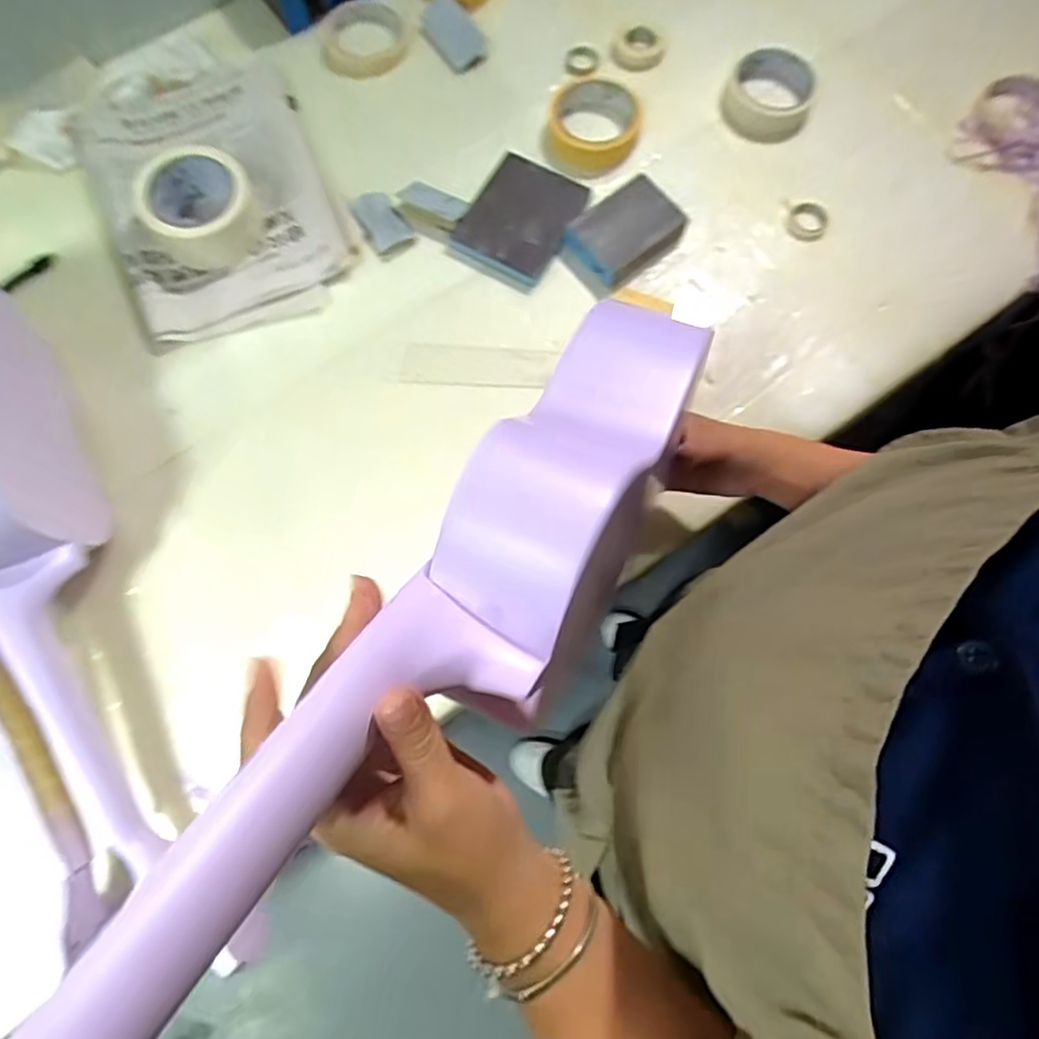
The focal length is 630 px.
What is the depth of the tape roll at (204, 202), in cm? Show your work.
Endpoints: (133, 207), (258, 208)
Real size ~ 11.9 cm
Size in pixels = sqrt((258 - 133)**2 + (208 - 207)**2) = 125 px
Distance = focal length * real size / size in pixels = 630 * 11.9 / 125 = 60.0 cm
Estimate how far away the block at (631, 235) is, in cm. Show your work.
Endpoints: (575, 273), (668, 196)
Real size ~ 11.5 cm
Size in pixels = sqrt((668 - 575)**2 + (273 - 196)**2) = 121 px
Distance = focal length * real size / size in pixels = 630 * 11.5 / 121 = 59.9 cm
